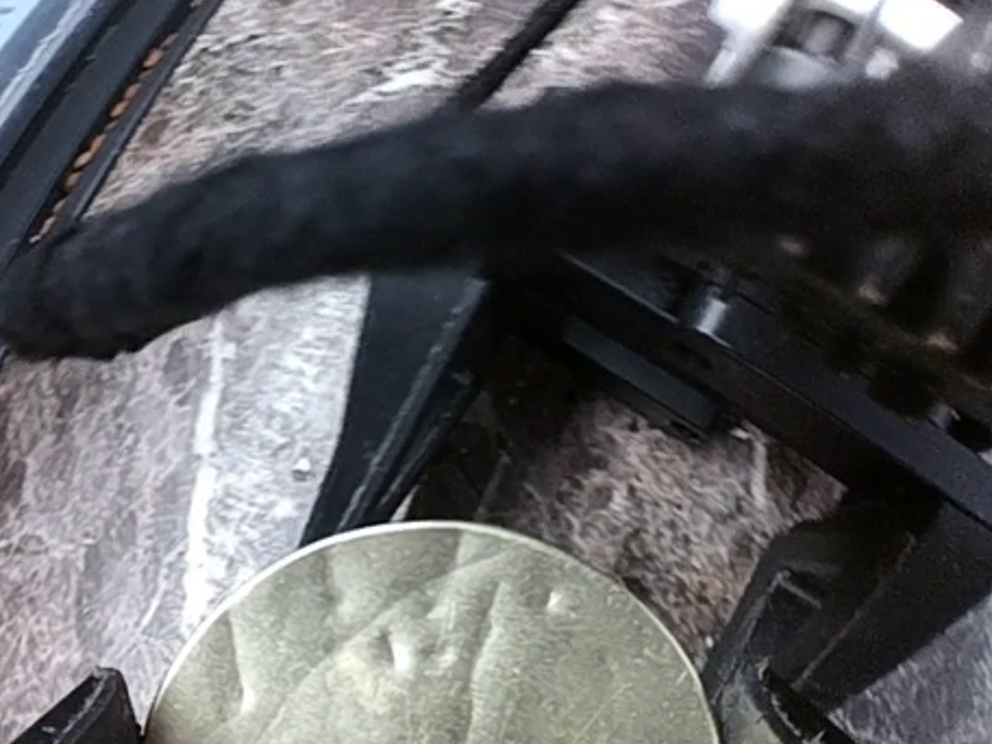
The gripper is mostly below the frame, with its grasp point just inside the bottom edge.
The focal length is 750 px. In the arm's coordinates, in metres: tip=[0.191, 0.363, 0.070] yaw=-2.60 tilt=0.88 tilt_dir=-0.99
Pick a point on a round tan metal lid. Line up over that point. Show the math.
Round tan metal lid: at (418, 692)
Spot straight below the gripper: (427, 718)
Offset right in the picture ≈ -0.001 m
Offset up in the picture ≈ 0.004 m
Picture right, in the arm's axes = (cos(yaw), sin(yaw)) = (cos(-2.60), sin(-2.60)) = (-0.857, -0.516)
Picture up, in the arm's axes = (-sin(yaw), cos(yaw)) = (0.516, -0.857)
Move = offset right × picture right + offset up × picture up = -0.001 × (-0.857, -0.516) + 0.004 × (0.516, -0.857) = (0.003, -0.003) m
New position = tip + move = (0.191, 0.363) + (0.003, -0.003) = (0.194, 0.360) m
Length of the move = √(0.003² + (-0.003)²) = 0.004 m
Already lined up (within 0.02 m)? 0.004 < 0.02, so yes
